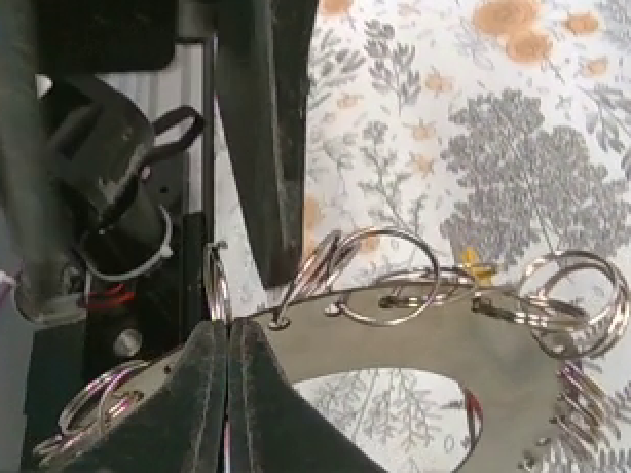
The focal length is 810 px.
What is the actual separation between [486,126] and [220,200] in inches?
7.32

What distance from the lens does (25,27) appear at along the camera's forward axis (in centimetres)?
13.5

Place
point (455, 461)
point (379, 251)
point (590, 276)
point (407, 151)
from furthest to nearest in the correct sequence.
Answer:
point (407, 151)
point (379, 251)
point (590, 276)
point (455, 461)

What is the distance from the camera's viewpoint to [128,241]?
51.0 centimetres

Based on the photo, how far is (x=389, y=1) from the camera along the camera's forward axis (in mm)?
649

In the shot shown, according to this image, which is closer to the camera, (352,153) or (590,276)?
(590,276)

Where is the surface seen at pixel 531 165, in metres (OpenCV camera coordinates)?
(0.131, -0.044, 0.510)

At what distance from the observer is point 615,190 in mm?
483

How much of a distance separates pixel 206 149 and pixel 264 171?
0.460 meters

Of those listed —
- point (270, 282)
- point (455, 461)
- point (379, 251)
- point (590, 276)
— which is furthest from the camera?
point (379, 251)

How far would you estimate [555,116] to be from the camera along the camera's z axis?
0.529m

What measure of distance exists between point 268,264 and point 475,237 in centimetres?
35.2

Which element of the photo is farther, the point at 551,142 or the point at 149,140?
the point at 551,142

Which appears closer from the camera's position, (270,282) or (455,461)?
(270,282)

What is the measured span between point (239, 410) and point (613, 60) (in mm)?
506

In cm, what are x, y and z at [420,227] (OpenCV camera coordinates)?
(6.3, -0.6, 50.6)

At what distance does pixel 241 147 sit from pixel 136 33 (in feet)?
0.141

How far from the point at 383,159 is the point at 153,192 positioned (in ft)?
0.553

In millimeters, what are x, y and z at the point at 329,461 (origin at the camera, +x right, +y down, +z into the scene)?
(1, 23, 82)

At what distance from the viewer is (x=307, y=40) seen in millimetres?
154

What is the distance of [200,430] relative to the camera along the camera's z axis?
0.296ft

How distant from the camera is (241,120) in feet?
0.564

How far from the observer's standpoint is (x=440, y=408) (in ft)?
1.412
